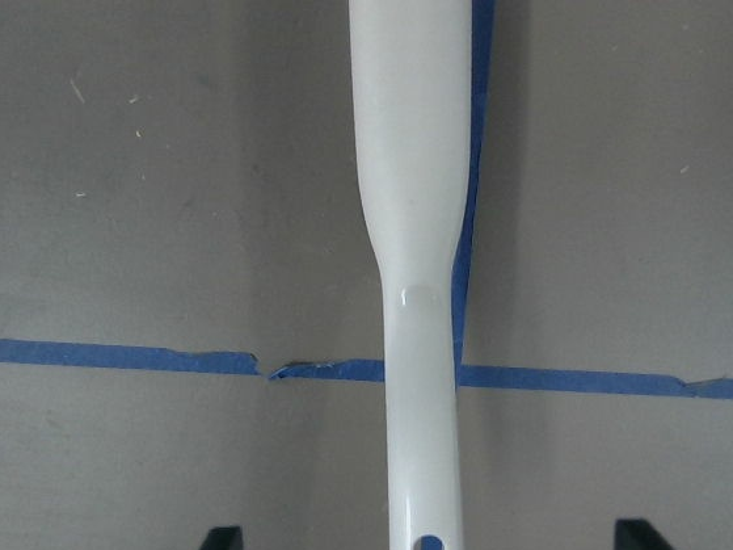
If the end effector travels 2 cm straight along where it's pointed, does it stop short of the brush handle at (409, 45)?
Yep
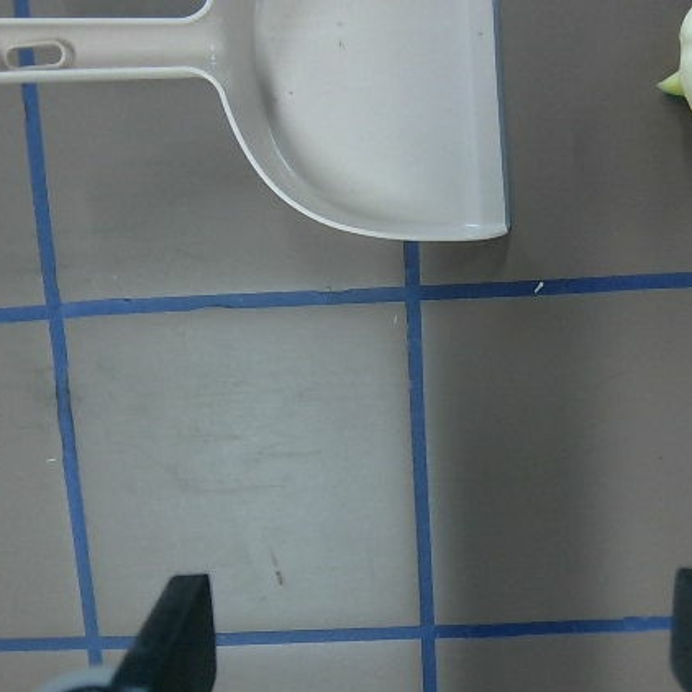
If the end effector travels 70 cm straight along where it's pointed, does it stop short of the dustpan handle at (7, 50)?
Nope
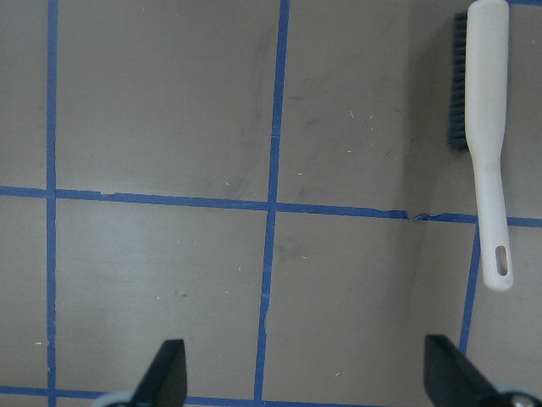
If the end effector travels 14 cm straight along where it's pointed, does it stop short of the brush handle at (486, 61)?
Yep
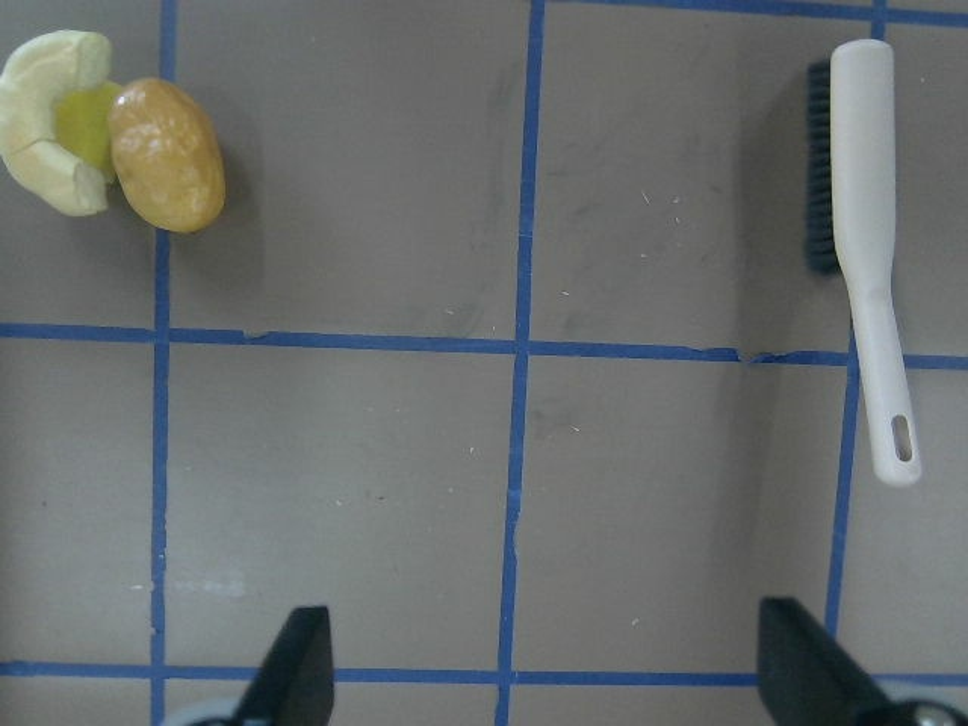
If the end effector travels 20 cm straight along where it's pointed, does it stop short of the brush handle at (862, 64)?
Yep
